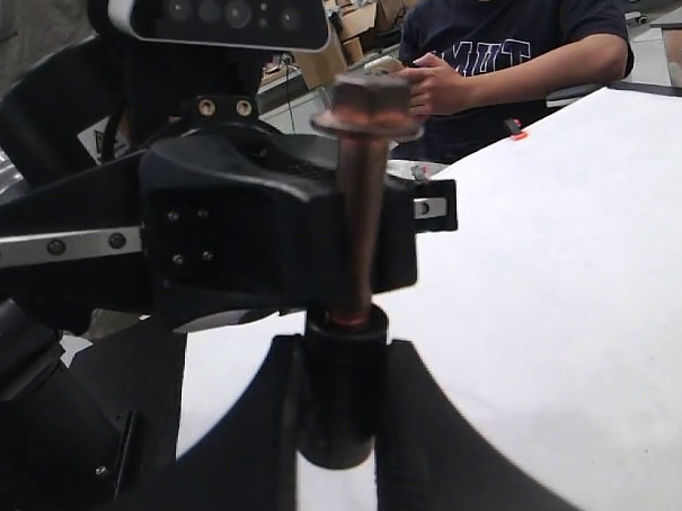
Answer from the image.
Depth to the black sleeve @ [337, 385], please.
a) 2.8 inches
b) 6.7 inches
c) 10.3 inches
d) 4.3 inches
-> d
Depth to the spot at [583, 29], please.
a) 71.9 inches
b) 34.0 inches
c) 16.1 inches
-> b
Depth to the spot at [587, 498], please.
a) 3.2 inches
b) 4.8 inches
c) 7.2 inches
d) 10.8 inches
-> d
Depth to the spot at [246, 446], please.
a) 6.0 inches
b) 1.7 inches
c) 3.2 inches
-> c
